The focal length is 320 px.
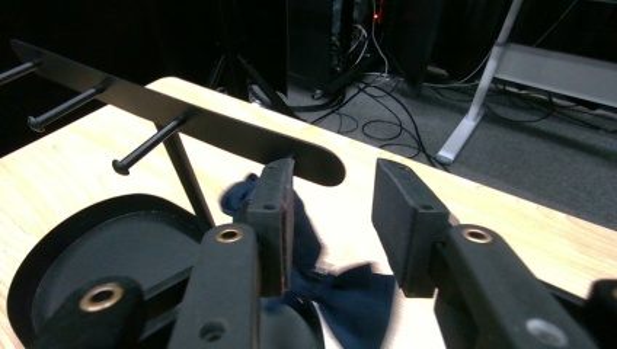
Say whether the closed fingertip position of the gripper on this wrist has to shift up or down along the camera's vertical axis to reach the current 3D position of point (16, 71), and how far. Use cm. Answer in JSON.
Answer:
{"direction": "up", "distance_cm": 7.2}

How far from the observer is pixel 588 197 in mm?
1178

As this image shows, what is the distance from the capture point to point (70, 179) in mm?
408

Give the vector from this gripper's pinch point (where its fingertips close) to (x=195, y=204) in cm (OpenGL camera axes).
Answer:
(-9.6, -1.7, -13.4)

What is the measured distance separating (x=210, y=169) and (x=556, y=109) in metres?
1.840

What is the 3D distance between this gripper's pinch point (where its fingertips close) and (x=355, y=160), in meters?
0.303

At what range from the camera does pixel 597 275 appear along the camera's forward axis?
283 millimetres

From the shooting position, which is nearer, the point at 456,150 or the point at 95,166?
the point at 95,166

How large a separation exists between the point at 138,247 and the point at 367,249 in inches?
9.15

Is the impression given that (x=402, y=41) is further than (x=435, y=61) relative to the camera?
No

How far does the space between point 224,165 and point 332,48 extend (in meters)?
1.362

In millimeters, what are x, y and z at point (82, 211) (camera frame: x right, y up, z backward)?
(-234, -39, -326)

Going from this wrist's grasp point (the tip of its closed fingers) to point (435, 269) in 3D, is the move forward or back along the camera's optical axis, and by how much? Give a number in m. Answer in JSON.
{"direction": "back", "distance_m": 0.037}

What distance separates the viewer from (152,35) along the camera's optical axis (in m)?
1.057

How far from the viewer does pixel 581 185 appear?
3.997ft

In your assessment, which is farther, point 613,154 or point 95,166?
point 613,154

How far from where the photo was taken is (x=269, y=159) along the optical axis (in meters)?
0.152

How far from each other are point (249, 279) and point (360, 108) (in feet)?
5.437

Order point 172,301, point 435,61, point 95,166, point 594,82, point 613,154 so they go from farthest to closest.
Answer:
point 435,61 > point 613,154 > point 594,82 > point 95,166 > point 172,301

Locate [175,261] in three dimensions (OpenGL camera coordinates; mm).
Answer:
(-131, -86, -311)

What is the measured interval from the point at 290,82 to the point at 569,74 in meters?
1.209

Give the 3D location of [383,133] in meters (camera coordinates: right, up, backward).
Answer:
(0.357, 0.195, -1.497)

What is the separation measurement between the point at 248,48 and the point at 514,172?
50.37 inches

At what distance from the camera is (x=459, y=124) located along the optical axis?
152.1cm

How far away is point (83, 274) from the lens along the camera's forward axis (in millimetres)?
304

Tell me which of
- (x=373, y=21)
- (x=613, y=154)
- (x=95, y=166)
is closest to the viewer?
(x=95, y=166)

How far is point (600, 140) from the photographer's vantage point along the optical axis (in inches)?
55.34
